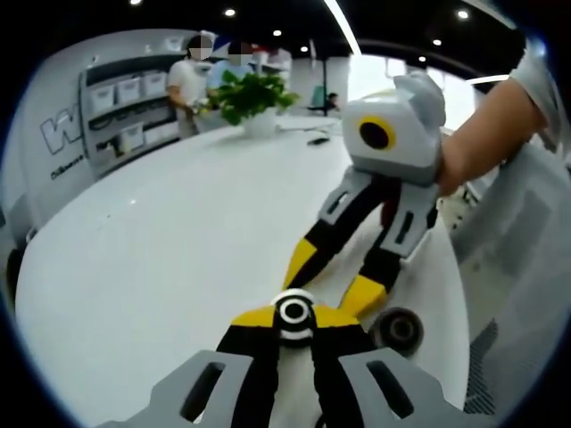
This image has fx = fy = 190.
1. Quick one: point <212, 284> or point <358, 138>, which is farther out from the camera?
point <212, 284>
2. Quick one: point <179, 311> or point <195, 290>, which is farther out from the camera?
point <195, 290>
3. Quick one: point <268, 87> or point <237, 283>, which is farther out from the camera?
point <268, 87>
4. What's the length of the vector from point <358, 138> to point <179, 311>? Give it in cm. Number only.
20.5
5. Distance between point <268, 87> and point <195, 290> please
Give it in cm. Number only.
69.8
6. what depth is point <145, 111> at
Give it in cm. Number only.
162.0
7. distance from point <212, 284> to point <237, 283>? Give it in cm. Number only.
2.5
